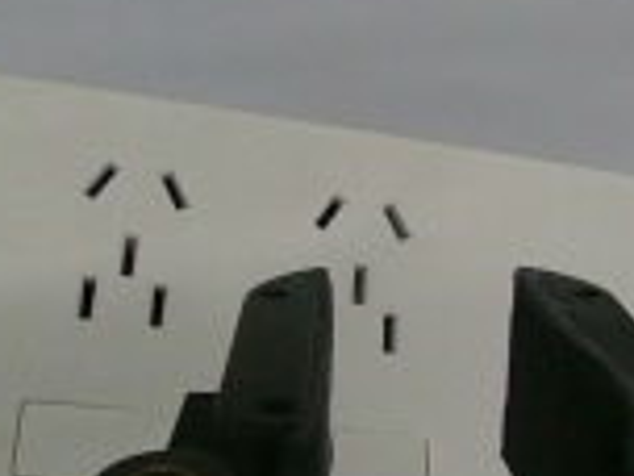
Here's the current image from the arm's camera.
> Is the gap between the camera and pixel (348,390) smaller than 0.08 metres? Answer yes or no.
No
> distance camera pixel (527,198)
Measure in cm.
Its depth is about 18.9 centimetres.
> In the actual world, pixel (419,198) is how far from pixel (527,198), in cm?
Around 2.3 centimetres.
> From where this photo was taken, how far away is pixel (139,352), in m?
0.164 metres from the camera.
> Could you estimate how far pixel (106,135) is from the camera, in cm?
Roughly 17.9 centimetres from the viewpoint.
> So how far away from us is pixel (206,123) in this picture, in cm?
Looks like 18.3 centimetres.
